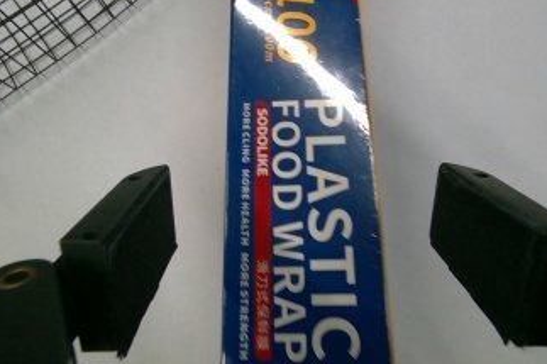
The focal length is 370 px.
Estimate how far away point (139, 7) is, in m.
0.216
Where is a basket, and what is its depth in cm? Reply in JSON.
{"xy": [16, 26], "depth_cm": 20.7}
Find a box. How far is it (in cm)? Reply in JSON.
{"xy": [303, 168], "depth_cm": 12.5}
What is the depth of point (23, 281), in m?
0.060
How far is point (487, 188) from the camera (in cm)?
8.2
